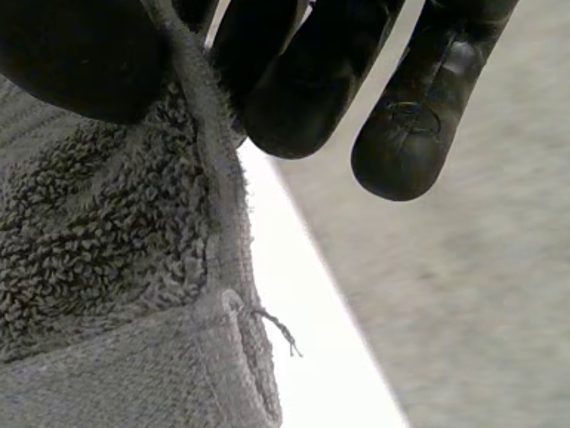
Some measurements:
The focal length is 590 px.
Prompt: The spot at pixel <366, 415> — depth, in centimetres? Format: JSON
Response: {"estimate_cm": 64.6}

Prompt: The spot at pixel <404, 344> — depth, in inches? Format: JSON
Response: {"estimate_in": 28.4}

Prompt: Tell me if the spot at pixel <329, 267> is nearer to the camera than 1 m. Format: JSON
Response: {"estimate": true}

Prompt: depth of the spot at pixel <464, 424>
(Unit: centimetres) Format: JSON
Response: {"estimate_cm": 70.7}

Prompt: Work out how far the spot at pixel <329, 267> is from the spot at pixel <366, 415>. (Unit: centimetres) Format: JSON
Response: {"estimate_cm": 18.2}

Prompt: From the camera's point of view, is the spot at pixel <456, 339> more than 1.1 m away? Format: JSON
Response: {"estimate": false}

